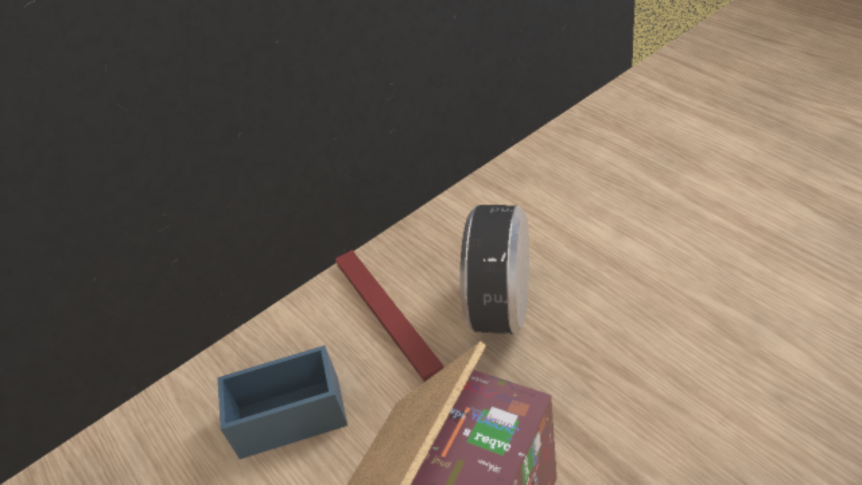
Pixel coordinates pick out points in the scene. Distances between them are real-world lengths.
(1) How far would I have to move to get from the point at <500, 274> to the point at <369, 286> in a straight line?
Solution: roughly 13.2 cm
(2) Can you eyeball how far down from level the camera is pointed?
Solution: roughly 44 degrees
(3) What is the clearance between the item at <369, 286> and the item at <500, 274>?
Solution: roughly 3.0 cm
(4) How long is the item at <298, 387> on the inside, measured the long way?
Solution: roughly 6.5 cm
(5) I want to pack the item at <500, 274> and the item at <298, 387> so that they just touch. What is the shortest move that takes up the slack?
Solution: roughly 9.1 cm
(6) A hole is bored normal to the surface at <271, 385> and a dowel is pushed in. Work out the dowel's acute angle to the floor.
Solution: roughly 0 degrees
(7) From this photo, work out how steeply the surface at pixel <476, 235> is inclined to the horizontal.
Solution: roughly 13 degrees
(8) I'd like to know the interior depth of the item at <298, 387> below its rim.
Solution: roughly 3.2 cm
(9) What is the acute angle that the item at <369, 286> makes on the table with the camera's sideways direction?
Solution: roughly 59 degrees
